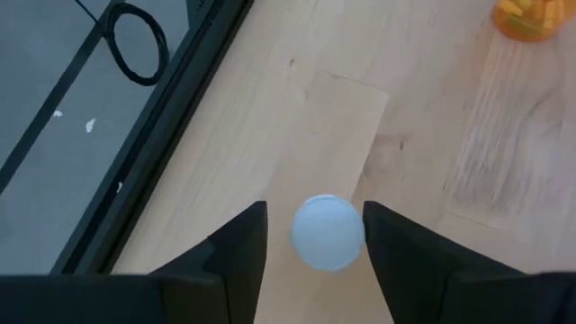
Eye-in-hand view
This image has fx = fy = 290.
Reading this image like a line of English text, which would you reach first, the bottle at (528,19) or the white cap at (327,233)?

the white cap

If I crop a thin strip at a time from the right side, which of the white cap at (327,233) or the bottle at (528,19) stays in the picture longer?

the white cap

